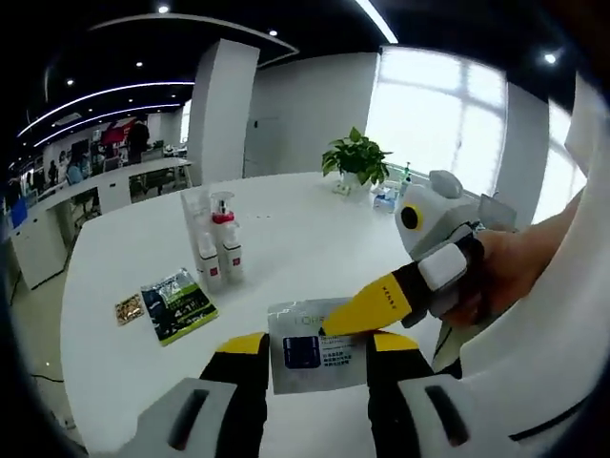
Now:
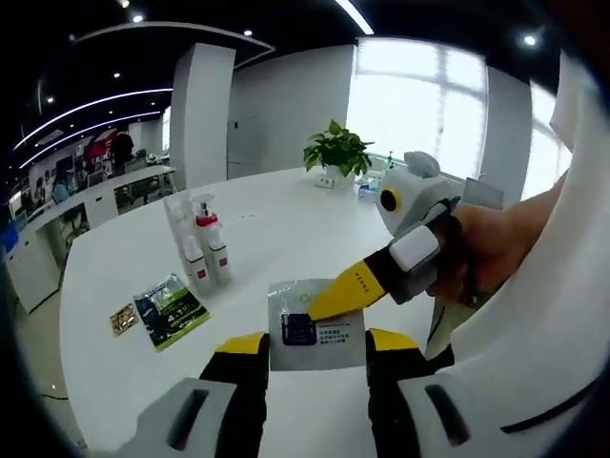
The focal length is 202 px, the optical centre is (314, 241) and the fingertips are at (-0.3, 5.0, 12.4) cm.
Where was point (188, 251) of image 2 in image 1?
[202, 248]
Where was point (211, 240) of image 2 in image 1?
[226, 239]
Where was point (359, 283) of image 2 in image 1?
[386, 298]
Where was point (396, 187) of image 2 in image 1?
[419, 205]
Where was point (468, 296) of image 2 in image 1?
[480, 319]
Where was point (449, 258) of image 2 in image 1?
[469, 282]
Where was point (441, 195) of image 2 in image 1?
[464, 217]
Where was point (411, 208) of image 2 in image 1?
[433, 228]
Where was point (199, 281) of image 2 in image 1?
[211, 278]
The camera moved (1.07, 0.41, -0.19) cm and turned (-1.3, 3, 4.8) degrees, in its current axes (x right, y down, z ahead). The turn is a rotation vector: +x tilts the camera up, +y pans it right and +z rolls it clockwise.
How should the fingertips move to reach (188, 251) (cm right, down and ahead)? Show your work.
Match in image 1: (202, 248)
Lens distortion: too large to triangulate
Estimated depth ≈ 27.9 cm
Right of the camera ≈ -20.2 cm
Down from the camera ≈ 1.5 cm
From the fingertips = (right, down, depth) - fingertips = (-20.2, 1.5, 27.9) - (-0.3, 5.0, 12.4) = (-19.9, -3.5, 15.5) cm
Between the fingers? no
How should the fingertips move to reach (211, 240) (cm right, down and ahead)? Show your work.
Match in image 1: (226, 239)
Lens distortion: small
Without the rotation = (226, 239) rotated by (1.3, -3, -4.8) degrees = (213, 242)
Shift in x = 213 - 211 = 2 px, too small to triangulate
Estimated depth ≈ 31.5 cm
Right of the camera ≈ -17.7 cm
Down from the camera ≈ -0.2 cm
From the fingertips = (right, down, depth) - fingertips = (-17.7, -0.2, 31.5) - (-0.3, 5.0, 12.4) = (-17.4, -5.2, 19.1) cm
Between the fingers? no
